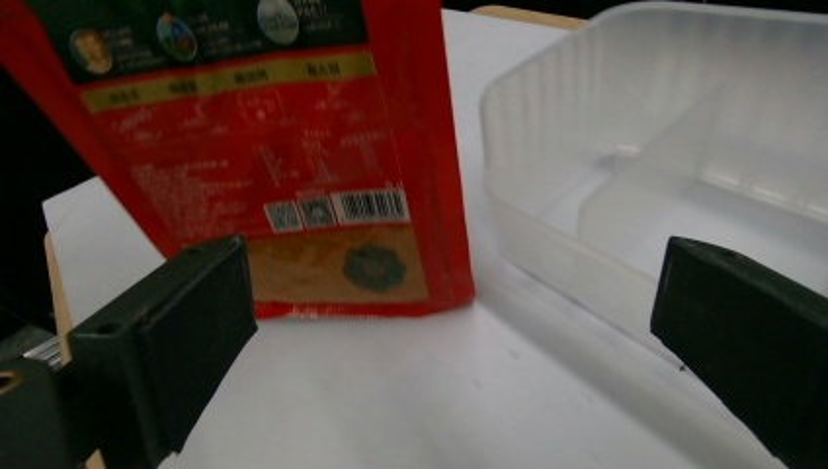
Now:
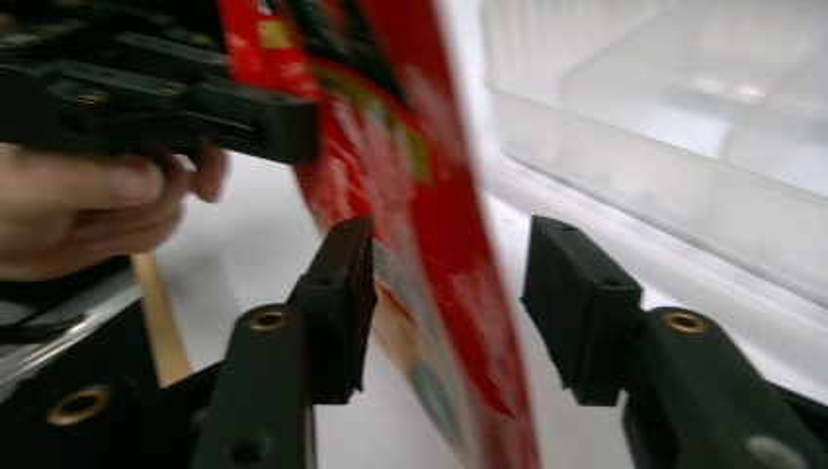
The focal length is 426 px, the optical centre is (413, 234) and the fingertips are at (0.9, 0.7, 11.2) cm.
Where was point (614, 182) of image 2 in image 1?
[637, 320]
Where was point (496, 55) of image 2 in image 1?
[496, 153]
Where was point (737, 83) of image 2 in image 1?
[761, 181]
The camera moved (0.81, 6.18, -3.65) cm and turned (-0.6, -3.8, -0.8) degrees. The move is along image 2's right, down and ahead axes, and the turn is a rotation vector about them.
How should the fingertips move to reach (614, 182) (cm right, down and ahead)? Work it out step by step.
Match in image 1: (637, 320)
Lens distortion: small
Without the rotation = (637, 320) rotated by (0.6, 3.8, 0.8) degrees = (673, 322)
Disparity in y = 322 − 182 = 140 px
Pixels from centre = 322 − 234 = 88 px
Depth = (focal length × move down − pixels from centre × move ahead) / disparity = (426 × 6.18 − 88 × (-3.65)) / 140 = (2632.68 − (-321.2)) / 140 = 2953.88 / 140 = 21.1 cm
Right of the camera = (x − centre x) × depth / focal length = (614 − 413) × 21.1 / 426 = 10.0 cm
Down from the camera = (y − centre y) × depth / focal length = (182 − 234) × 21.1 / 426 = -2.6 cm
From the fingertips = (right, down, depth) − fingertips = (10.0, -2.6, 21.1) − (0.9, 0.7, 11.2) = (9.1, -3.3, 9.9) cm
Would closing now pinch that exact spot? no
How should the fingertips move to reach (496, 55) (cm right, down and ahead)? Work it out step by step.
Match in image 1: (496, 153)
Lens distortion: small
Without the rotation = (496, 153) rotated by (0.6, 3.8, 0.8) degrees = (527, 148)
Disparity in y = 148 − 55 = 93 px
Pixels from centre = 148 − 234 = -86 px
Depth = (focal length × move down − pixels from centre × move ahead) / disparity = (426 × 6.18 − (-86) × (-3.65)) / 93 = (2632.68 − 313.9) / 93 = 2318.78 / 93 = 24.9 cm
Right of the camera = (x − centre x) × depth / focal length = (496 − 413) × 24.9 / 426 = 4.9 cm
Down from the camera = (y − centre y) × depth / focal length = (55 − 234) × 24.9 / 426 = -10.5 cm
From the fingertips = (right, down, depth) − fingertips = (4.9, -10.5, 24.9) − (0.9, 0.7, 11.2) = (4.0, -11.2, 13.7) cm
Would closing now pinch that exact spot? no
